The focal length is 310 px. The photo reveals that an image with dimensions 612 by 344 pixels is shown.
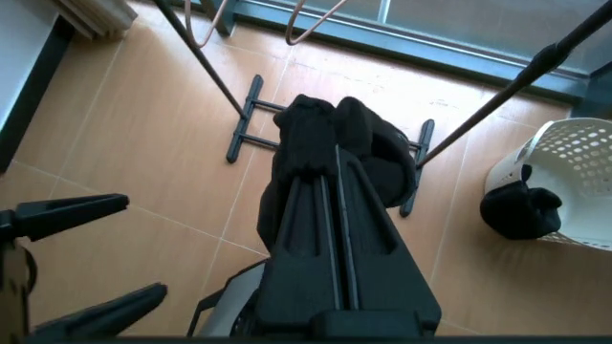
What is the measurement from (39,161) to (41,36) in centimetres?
57.0

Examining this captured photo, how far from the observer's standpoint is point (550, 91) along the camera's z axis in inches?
48.38

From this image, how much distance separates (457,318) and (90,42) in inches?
79.85

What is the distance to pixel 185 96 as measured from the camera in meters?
1.394

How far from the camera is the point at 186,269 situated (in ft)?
4.096

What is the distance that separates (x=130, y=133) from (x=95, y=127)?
0.588 ft

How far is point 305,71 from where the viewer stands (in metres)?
1.365

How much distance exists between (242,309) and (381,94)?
3.252 feet

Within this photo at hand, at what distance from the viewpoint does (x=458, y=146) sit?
4.106 feet

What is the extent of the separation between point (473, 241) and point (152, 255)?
4.224 ft

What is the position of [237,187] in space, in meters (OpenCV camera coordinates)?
(-0.277, 0.057, 1.295)

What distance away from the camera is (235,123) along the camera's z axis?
4.424 feet

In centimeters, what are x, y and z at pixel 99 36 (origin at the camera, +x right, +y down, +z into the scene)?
(-99.5, -67.2, 148.6)

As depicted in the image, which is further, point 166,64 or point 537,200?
point 166,64

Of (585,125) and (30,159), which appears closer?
(585,125)

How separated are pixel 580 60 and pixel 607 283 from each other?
0.835 m

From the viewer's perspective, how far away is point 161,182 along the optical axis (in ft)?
4.360

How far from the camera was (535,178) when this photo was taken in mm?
1196

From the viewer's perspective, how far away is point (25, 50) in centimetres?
133.8

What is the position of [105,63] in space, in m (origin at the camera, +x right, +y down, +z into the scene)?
(-0.947, -0.530, 1.458)
